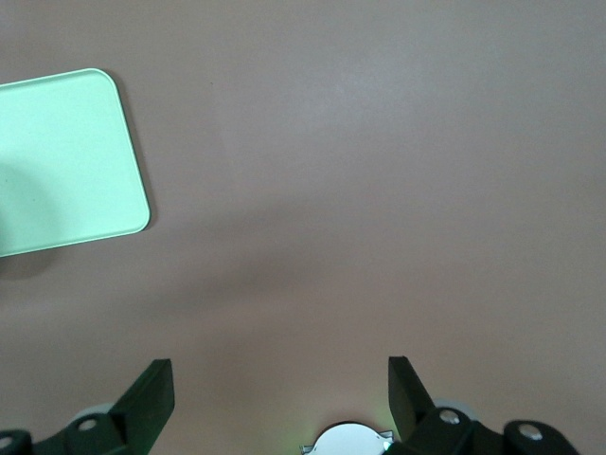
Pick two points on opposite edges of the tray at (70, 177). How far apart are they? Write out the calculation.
Real span ~ 26.9 cm
Edges: (47, 77), (76, 243)
Span in pixels = sqrt((76 - 47)**2 + (243 - 77)**2) = 169 px
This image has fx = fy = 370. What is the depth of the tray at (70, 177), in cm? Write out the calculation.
Depth = focal length * real span / span in pixels = 370 * 26.9 / 169 = 58.9 cm
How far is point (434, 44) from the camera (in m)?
0.564
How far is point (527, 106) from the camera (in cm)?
58.4
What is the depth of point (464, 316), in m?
0.665
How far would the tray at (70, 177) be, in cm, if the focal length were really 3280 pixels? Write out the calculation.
Depth = focal length * real span / span in pixels = 3280 * 26.9 / 169 = 522.1 cm
